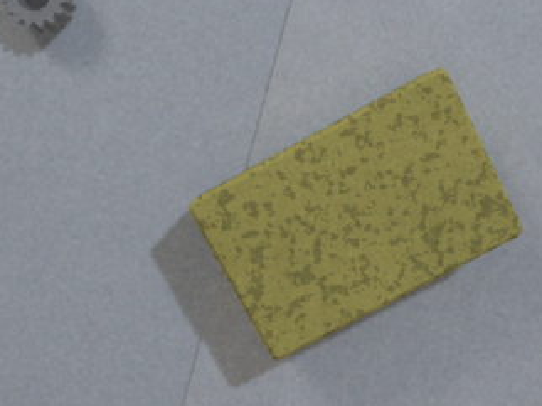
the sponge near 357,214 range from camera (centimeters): 25.9
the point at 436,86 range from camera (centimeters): 25.4
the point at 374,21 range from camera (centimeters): 28.2
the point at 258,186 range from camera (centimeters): 25.8
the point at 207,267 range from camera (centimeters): 29.5
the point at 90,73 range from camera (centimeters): 28.7
